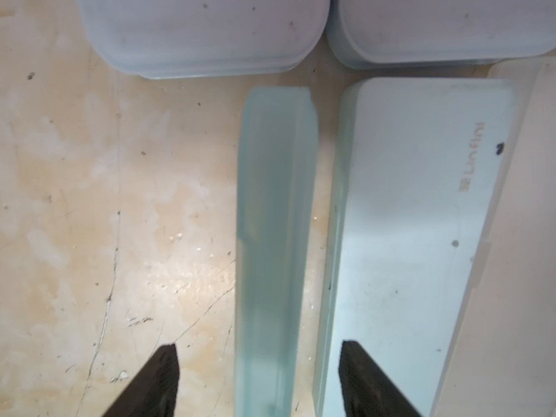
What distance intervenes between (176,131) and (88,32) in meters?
0.048

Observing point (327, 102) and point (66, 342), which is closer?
point (327, 102)

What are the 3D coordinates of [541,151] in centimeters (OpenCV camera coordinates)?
(11.1, -2.3, 12.9)

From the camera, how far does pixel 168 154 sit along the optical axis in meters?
0.134

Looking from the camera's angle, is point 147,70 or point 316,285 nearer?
point 147,70

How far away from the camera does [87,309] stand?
15.7cm

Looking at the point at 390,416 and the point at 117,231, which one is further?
the point at 117,231

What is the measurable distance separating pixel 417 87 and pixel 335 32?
37 mm

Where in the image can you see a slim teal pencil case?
(275, 245)

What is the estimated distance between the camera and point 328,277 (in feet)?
0.492

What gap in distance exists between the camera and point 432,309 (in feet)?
0.473

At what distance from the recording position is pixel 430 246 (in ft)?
0.438

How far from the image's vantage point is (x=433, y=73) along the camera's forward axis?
13.0cm

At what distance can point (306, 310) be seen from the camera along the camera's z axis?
169mm

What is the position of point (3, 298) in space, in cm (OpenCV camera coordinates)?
(-16.2, 5.0, 15.1)

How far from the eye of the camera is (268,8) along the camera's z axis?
0.323 feet

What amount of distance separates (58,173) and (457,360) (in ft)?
0.749

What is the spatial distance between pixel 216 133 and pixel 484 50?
109mm
